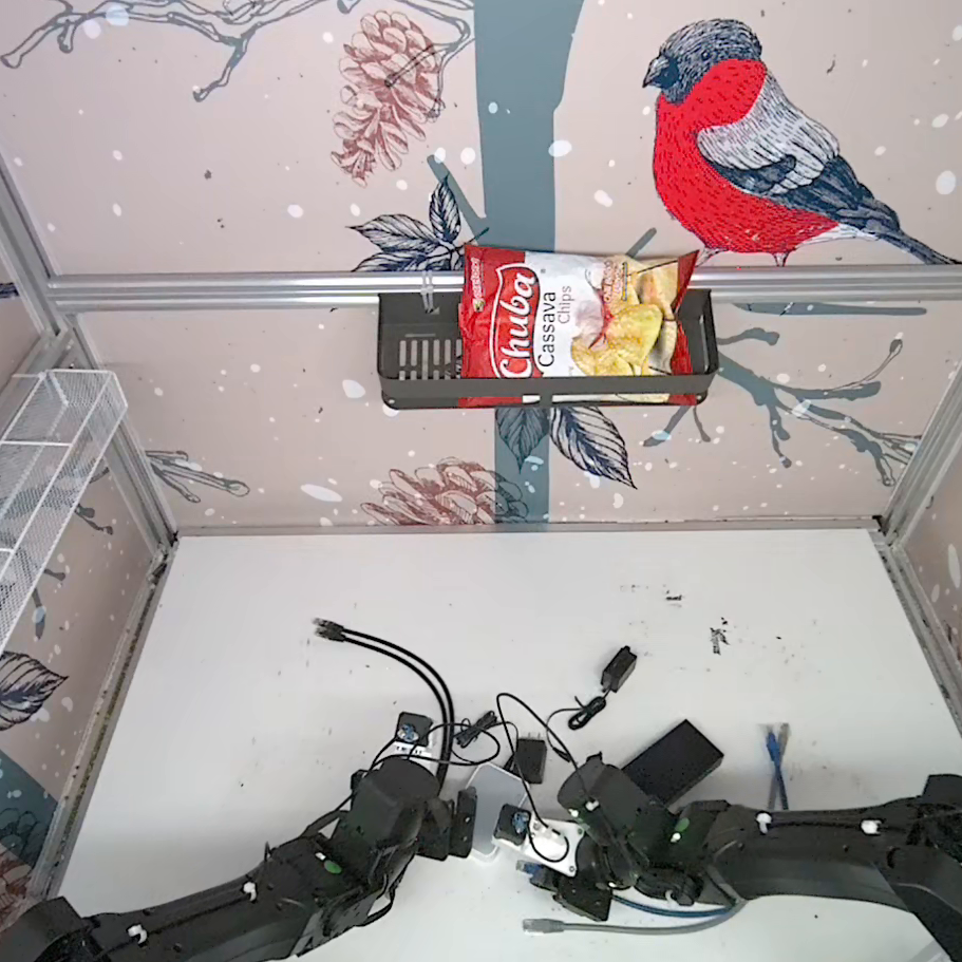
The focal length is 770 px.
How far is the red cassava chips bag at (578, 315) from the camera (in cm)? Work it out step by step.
Opposite edges: (577, 378), (578, 252)
True span ~ 13.9 cm
Apparent span = sqrt((578 - 577)**2 + (378 - 252)**2) = 126 px
Distance = focal length * true span / apparent span = 770 * 13.9 / 126 = 84.9 cm
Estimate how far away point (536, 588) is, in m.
1.188
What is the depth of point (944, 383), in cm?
109.7
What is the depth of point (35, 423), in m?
0.902
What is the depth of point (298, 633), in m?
1.107
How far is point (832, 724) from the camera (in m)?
1.016
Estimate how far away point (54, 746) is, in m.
0.992
